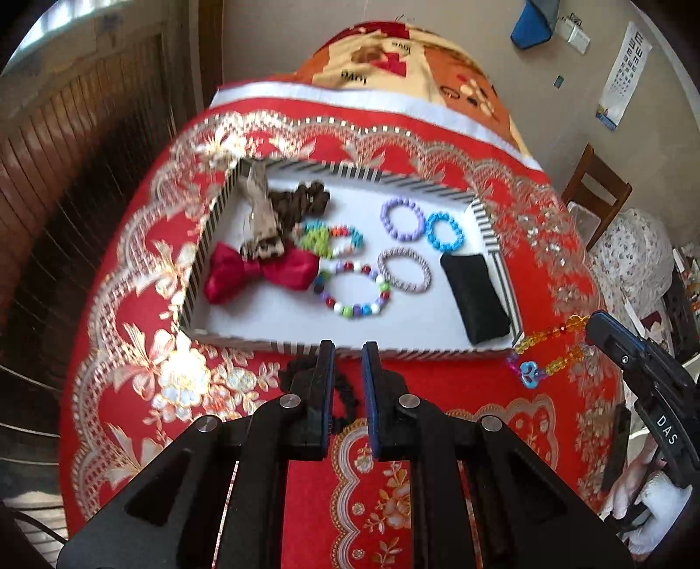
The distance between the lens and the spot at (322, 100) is 15.1 inches.
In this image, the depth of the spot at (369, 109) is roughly 15.4 inches.
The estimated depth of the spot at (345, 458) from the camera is 7.7 inches.
